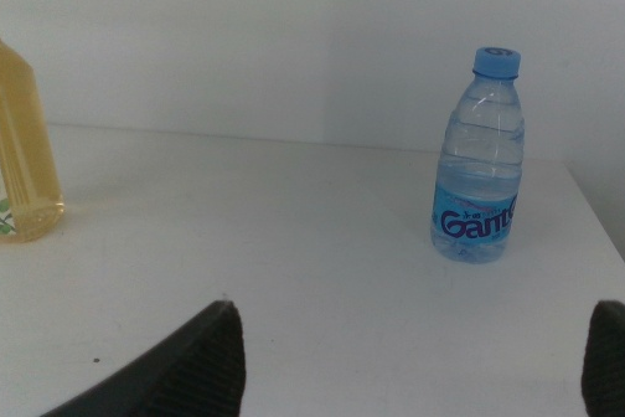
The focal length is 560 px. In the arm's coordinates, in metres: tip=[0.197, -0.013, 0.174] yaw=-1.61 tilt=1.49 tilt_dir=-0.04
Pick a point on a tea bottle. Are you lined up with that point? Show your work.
Tea bottle: pixel (15, 156)
Going straight down, the gripper lands: below the image
Error right in the image ≈ -0.264 m
Error up in the image ≈ 0.274 m
Image right, in the arm's axes = (cos(yaw), sin(yaw)) = (cos(-1.61), sin(-1.61)) = (-0.039, -0.999)
Image up, in the arm's axes = (-sin(yaw), cos(yaw)) = (0.999, -0.039)
Move = error right × image right + error up × image up = -0.264 × (-0.039, -0.999) + 0.274 × (0.999, -0.039) = (0.284, 0.253) m
Goal = tip + move = (0.197, -0.013) + (0.284, 0.253) = (0.481, 0.240) m
Distance to move = √(0.284² + 0.253²) = 0.380 m
Lined up (within 0.02 m)? 0.380 ≥ 0.02, so no
